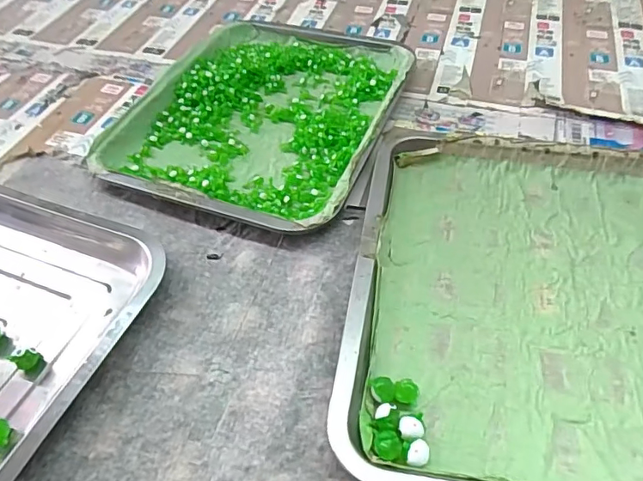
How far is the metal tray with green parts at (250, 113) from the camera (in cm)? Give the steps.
Opposite edges: (108, 127), (348, 196)
Real size ≈ 25.4 cm
Apparent size = √((348 - 108)² + (196 - 127)²) = 250 px
Focal length ≈ 510 px
Depth = focal length · real size / apparent size = 510 · 25.4 / 250 = 51.8 cm
